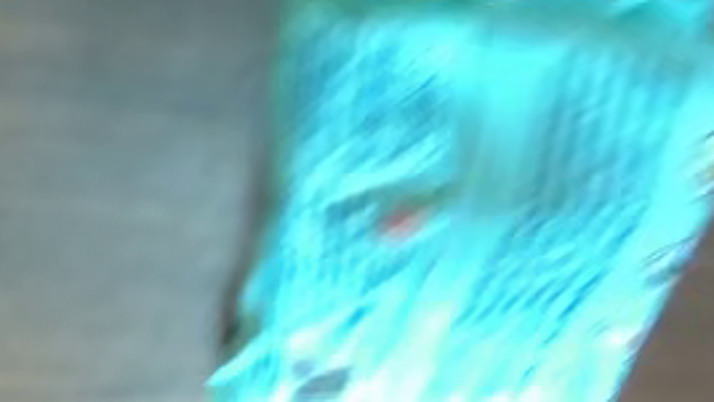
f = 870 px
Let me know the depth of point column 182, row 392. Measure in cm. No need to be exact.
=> 21 cm.
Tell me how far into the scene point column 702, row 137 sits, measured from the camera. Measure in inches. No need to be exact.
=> 5 in.
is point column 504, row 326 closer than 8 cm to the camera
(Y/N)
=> N.
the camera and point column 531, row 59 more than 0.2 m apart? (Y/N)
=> N.
